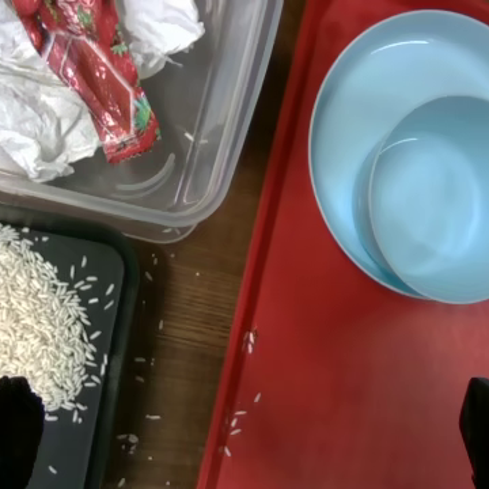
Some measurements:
Looking at this image, if the gripper moves 9 centimeters forward, will the fingertips stop short of the red wrapper seen at (88, 75)?
[A] No
[B] Yes
[B]

Moving the gripper 20 centimeters ahead, are its fingertips left short of the black tray seen at (110, 406)?
[A] Yes
[B] No
[B]

Vertical direction only, in the image: which way is the red wrapper seen at (88, 75) from the black tray seen at (110, 406), up or down?
[A] down
[B] up
[B]

In the camera view, which horizontal direction from the gripper is the black tray seen at (110, 406) in?
[A] left
[B] right
[A]

To back the gripper away from the red wrapper seen at (88, 75) along the image's horizontal axis, should it move left or right?
[A] left
[B] right
[B]

